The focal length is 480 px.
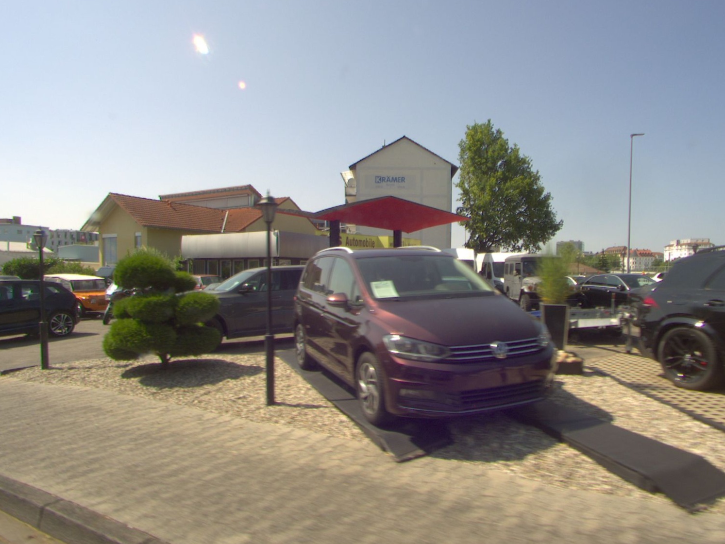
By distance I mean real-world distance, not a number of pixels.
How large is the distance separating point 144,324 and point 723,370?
23.8 feet

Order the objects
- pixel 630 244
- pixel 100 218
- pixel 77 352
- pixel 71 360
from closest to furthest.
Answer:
pixel 71 360, pixel 77 352, pixel 630 244, pixel 100 218

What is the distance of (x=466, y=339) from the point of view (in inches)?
151

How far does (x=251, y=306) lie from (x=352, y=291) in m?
6.07

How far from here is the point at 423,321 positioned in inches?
162

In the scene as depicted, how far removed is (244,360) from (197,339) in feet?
3.71

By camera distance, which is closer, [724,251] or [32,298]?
[724,251]

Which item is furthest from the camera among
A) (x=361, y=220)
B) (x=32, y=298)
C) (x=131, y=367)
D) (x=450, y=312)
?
(x=361, y=220)

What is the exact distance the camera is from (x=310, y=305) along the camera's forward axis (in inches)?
254

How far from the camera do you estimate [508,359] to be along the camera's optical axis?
12.5 feet

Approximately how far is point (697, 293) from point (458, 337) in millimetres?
3879

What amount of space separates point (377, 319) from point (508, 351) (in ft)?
3.83

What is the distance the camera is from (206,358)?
26.7 ft

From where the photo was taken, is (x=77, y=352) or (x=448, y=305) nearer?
(x=448, y=305)

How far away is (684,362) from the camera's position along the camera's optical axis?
18.6 ft

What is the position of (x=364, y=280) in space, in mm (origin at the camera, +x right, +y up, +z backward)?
(29, -89, -4871)

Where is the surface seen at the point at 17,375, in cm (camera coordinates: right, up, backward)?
(-557, -161, -798)

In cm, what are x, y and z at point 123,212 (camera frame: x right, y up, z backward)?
(-1667, 399, -3445)

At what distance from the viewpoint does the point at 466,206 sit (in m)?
47.9

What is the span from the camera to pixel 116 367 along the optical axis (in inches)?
304

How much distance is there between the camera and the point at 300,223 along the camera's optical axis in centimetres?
4136

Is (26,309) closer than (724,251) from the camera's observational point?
No

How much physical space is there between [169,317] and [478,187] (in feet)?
147
